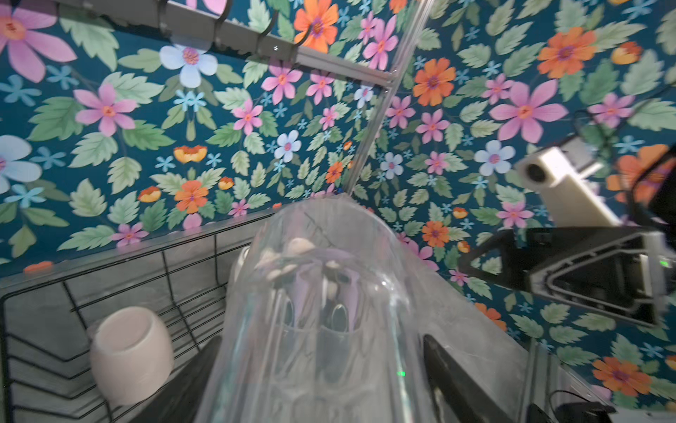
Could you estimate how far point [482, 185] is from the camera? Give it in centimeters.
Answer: 65.6 centimeters
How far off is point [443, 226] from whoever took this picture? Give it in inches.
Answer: 29.4 inches
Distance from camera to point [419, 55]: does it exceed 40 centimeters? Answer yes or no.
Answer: Yes
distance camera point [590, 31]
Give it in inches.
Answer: 19.0 inches
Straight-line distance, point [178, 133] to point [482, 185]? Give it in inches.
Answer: 29.4 inches
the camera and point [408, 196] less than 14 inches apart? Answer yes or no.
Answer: No
